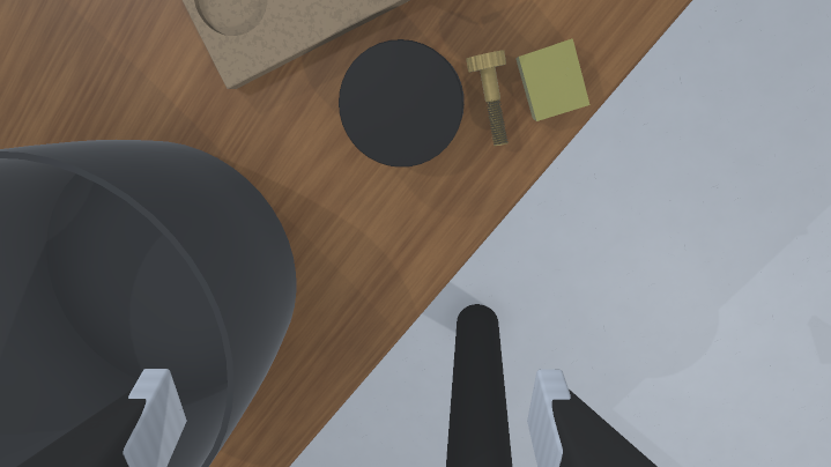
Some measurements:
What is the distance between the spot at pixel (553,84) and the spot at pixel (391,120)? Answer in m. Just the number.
0.080
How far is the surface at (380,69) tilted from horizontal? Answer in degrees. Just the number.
0
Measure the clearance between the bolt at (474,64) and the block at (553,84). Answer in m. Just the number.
0.006
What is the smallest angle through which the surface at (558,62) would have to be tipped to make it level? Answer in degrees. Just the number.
0
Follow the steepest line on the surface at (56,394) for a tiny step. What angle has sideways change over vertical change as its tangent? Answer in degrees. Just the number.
5
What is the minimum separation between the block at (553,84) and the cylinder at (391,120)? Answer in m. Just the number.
0.030
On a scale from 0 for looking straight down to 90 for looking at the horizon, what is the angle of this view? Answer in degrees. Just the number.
19
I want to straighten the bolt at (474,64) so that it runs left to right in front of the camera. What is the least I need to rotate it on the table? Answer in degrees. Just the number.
78
